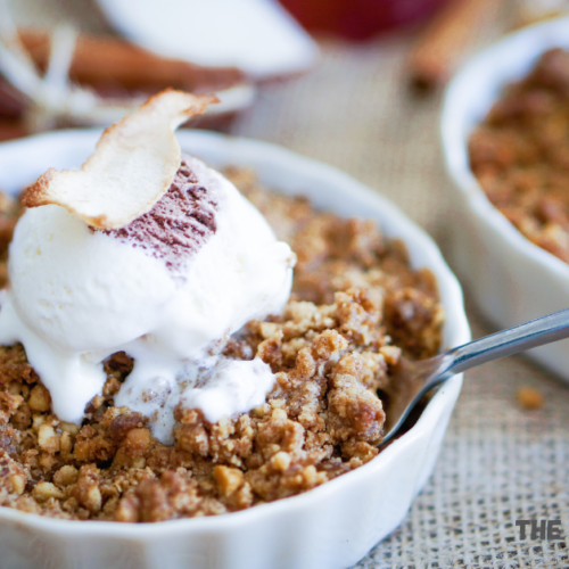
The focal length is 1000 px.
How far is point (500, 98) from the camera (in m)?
0.32
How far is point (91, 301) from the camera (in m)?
0.21
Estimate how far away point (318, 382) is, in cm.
21.6
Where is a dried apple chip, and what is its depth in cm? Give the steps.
Location: (124, 165)
Edge pixels: (26, 206), (213, 97)
Apparent span = sqrt((213 - 26)^2 + (206 - 97)^2) = 216 px
Physical span ≈ 4.6 cm
Distance = focal length * physical span / apparent span = 1000 * 4.6 / 216 = 21.3 cm
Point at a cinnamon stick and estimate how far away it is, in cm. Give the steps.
Location: (129, 64)
Edge pixels: (24, 46), (240, 80)
Apparent span = sqrt((240 - 24)^2 + (80 - 46)^2) = 219 px
Physical span ≈ 6.9 cm
Distance = focal length * physical span / apparent span = 1000 * 6.9 / 219 = 31.5 cm
